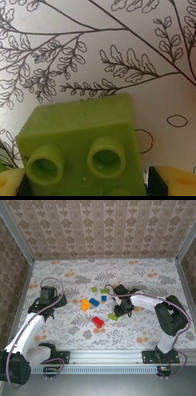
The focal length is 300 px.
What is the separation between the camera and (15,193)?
7.7cm

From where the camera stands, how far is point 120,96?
0.299ft

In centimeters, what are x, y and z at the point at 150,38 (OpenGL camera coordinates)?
(1.5, 1.7, -8.6)

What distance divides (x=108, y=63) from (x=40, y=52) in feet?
0.070

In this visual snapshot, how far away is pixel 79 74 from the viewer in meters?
0.092

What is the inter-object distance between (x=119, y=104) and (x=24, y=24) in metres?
0.037

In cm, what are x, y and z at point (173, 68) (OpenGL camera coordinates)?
(2.2, 0.9, -8.9)

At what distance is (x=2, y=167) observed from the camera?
10.6 centimetres

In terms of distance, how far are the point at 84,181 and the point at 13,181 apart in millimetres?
19

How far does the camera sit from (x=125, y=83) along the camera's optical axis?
0.302 ft

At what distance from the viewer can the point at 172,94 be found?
92 mm

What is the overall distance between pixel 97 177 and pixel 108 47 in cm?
3.7

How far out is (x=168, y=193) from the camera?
7.7 cm

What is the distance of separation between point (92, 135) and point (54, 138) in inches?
0.39

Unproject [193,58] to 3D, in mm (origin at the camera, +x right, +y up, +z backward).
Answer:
(28, 12, -88)

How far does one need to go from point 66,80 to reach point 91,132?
0.074 feet

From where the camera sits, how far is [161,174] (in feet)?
0.280

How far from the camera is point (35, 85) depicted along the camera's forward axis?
94 mm
